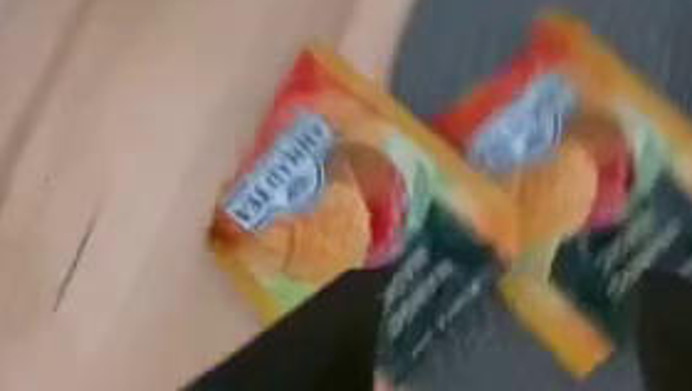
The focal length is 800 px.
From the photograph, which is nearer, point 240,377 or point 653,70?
point 240,377

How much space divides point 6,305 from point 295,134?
0.084 m

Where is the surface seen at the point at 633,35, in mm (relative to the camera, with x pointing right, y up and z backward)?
(79, 44, -211)

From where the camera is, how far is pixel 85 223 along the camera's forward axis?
213mm

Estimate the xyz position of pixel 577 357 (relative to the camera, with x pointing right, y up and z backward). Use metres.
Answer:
(0.058, -0.040, -0.195)

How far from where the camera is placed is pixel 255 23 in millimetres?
222

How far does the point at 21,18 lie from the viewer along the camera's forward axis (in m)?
0.226

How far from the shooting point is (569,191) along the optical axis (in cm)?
19.9

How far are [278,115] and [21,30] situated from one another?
0.078 metres

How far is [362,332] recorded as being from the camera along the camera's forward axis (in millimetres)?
92

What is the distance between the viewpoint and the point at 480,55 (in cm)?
21.3

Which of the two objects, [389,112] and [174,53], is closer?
[389,112]

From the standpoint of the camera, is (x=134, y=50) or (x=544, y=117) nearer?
(x=544, y=117)

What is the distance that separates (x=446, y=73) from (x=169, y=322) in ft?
0.314

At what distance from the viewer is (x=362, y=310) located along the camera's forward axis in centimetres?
9.3

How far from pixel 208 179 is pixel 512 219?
0.079m

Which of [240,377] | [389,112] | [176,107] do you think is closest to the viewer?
[240,377]

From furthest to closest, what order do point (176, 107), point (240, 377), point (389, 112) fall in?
point (176, 107), point (389, 112), point (240, 377)

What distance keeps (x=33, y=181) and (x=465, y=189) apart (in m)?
0.112

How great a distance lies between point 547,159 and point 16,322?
0.139m

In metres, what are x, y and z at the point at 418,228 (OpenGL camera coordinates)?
(0.018, -0.008, -0.197)

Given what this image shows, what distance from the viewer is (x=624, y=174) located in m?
0.199

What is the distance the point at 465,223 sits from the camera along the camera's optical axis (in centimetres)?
19.7
